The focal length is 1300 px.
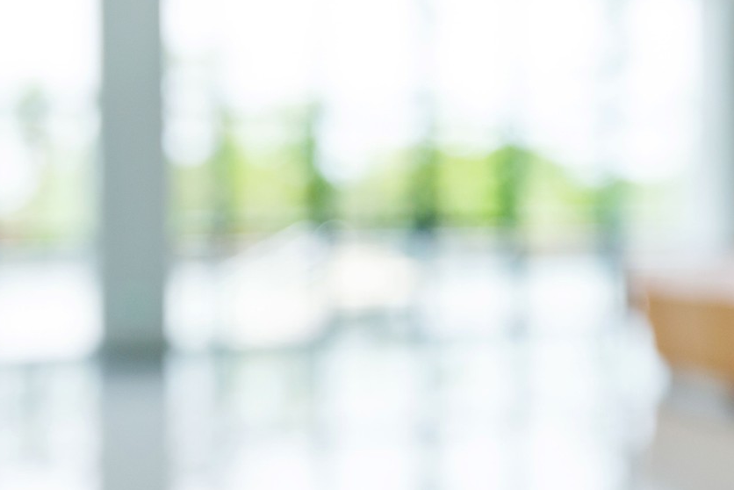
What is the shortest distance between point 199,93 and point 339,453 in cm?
597

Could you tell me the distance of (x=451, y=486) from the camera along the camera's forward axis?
6.46 m

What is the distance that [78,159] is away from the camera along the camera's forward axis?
1243 centimetres

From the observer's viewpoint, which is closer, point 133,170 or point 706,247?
point 133,170

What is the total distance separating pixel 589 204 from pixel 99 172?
6.08m

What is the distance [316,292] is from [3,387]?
4.39 metres

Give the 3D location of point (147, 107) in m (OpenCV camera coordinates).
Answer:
(-1.93, -1.20, 11.31)

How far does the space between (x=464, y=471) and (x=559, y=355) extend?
600cm

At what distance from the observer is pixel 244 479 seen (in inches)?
261

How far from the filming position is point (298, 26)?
13176 millimetres

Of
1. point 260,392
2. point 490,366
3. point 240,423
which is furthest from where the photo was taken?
point 490,366

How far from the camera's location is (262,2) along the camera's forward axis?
12810mm

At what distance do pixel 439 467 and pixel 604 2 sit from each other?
29.8 ft

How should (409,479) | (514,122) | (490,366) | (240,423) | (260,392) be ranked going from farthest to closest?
(514,122)
(490,366)
(260,392)
(240,423)
(409,479)

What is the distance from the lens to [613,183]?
14995 millimetres

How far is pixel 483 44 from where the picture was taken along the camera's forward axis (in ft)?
46.3

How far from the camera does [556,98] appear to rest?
14.7 m

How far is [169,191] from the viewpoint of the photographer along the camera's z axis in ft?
37.8

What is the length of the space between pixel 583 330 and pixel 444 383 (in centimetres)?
465

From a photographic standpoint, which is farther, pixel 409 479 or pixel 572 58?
pixel 572 58

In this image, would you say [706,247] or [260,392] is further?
[706,247]

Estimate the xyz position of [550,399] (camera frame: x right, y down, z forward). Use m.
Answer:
(1.34, 1.12, 9.53)

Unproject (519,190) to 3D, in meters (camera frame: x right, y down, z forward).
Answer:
(1.68, -0.60, 14.37)
